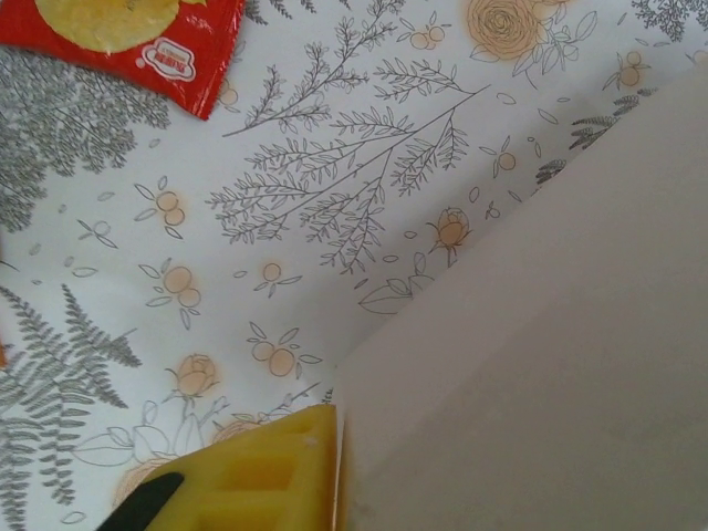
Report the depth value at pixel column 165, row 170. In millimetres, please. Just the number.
202
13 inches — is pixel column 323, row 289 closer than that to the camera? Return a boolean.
true
